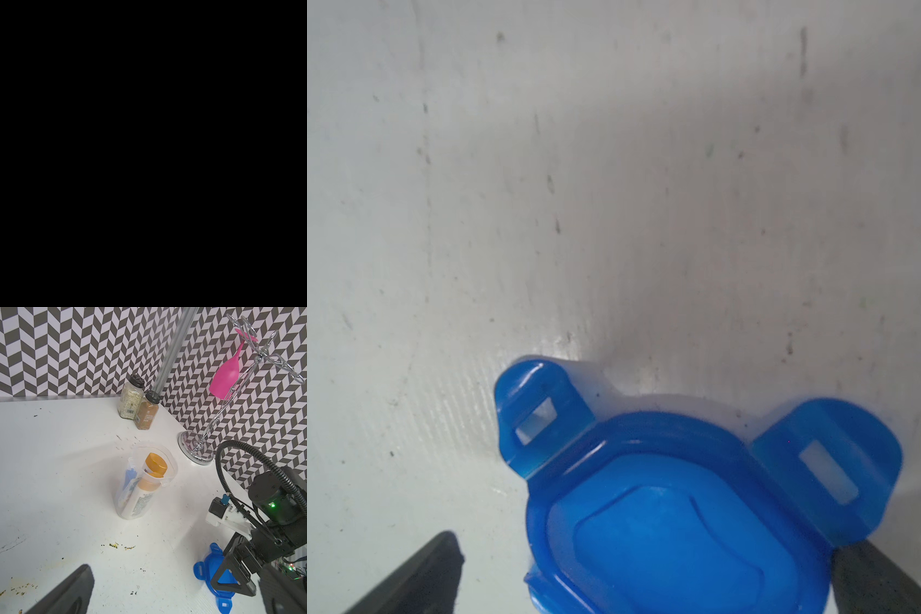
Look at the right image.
> Find how much the tabbed blue plastic lid near (670, 527) is above or below the end effector axis, per the wrist camera.
Nudge it 0.8 cm up.
> How far does the tabbed blue plastic lid near (670, 527) sit to either side of the jaws?
Should be 1.0 cm right.
